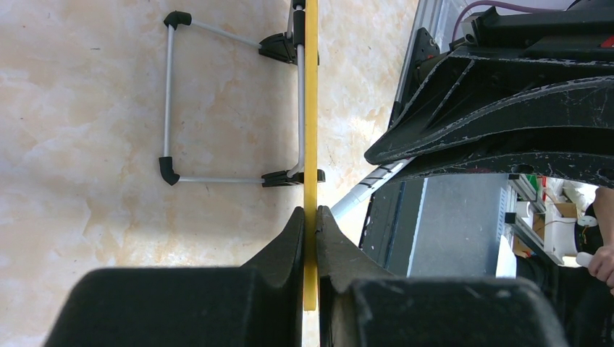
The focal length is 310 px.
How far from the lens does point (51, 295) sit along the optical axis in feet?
0.718

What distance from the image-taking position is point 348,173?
433mm

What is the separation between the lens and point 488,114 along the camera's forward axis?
147 mm

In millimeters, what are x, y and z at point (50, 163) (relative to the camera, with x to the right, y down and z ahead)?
(-189, -8, 223)

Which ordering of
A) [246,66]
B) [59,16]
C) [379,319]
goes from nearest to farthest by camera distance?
[379,319]
[59,16]
[246,66]

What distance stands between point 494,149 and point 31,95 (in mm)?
301

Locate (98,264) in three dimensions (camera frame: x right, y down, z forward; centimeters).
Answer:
(-16.4, 7.0, 23.8)

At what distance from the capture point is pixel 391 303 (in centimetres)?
3.1

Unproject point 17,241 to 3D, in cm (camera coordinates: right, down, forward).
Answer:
(-19.9, 4.6, 20.9)

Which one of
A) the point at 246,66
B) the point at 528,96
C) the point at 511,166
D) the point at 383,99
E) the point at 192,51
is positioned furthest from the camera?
the point at 383,99

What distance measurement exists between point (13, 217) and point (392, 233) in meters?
0.431

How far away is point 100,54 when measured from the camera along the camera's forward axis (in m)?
0.247

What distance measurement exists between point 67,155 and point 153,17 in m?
0.140

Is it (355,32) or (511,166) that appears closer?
(511,166)

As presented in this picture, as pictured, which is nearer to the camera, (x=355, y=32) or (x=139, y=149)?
(x=139, y=149)

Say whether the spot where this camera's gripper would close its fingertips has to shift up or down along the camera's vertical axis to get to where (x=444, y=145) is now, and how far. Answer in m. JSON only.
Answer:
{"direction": "up", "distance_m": 0.034}

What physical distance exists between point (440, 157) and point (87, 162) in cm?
25.3

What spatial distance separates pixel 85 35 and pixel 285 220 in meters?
0.247

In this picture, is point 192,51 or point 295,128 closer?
point 192,51

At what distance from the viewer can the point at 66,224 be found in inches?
8.92

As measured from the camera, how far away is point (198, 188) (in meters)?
0.294

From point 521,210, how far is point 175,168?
921 mm

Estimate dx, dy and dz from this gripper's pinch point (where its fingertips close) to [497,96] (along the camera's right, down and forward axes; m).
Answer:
(0.096, -0.060, 0.013)

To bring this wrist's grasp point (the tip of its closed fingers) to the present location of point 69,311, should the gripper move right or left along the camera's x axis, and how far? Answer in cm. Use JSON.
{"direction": "left", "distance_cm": 2.5}

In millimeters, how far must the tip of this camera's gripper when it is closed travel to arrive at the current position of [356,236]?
300

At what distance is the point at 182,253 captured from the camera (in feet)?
0.916

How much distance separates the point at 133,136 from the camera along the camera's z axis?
0.853ft
